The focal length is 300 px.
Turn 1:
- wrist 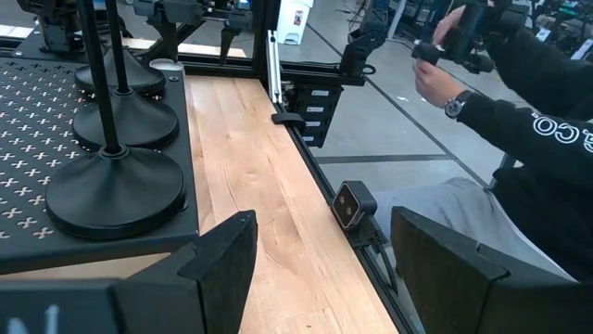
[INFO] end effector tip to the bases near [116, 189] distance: 11cm
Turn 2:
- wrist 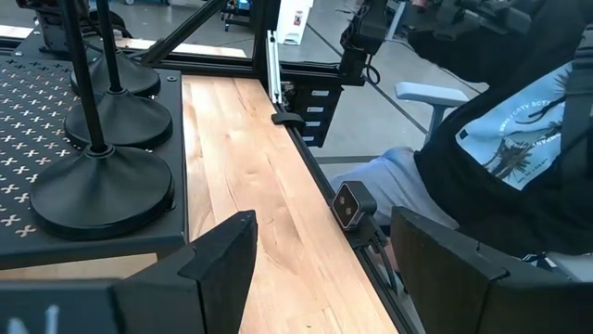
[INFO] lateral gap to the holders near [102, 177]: 11cm to the left
